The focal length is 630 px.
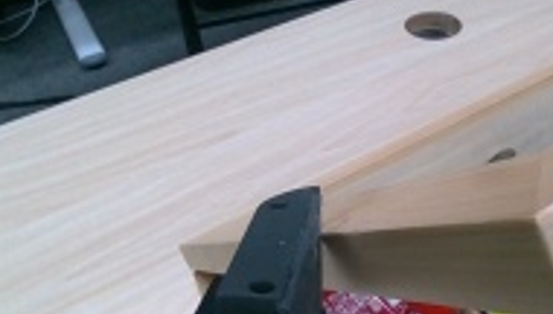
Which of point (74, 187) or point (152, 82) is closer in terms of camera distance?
point (74, 187)

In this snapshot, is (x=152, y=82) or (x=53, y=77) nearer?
(x=152, y=82)

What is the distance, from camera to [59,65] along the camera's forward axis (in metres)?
1.875

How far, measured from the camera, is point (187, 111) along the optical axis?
1.616ft

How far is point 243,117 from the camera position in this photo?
478mm

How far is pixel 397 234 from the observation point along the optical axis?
0.093m

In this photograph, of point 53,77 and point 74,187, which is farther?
point 53,77

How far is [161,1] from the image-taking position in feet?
7.001

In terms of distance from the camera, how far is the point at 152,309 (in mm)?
351

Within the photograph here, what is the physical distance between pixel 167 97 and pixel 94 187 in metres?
0.106

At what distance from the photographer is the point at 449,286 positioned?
87 mm

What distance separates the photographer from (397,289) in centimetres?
10.5

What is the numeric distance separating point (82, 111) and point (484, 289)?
18.25 inches

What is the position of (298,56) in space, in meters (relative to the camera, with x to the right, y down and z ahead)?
(0.021, -0.083, 0.537)

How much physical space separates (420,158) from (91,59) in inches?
65.18

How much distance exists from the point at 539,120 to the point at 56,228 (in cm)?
29.4

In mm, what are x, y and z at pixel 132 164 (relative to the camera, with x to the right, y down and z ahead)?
(-95, 6, 451)

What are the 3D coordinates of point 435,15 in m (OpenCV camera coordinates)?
(0.144, -0.127, 0.565)

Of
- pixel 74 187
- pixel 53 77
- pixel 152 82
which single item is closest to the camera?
pixel 74 187

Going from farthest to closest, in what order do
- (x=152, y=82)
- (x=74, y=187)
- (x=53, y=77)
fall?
(x=53, y=77)
(x=152, y=82)
(x=74, y=187)

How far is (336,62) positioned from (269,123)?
92 mm

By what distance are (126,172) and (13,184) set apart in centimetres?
7.4

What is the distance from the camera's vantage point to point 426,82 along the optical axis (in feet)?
1.595
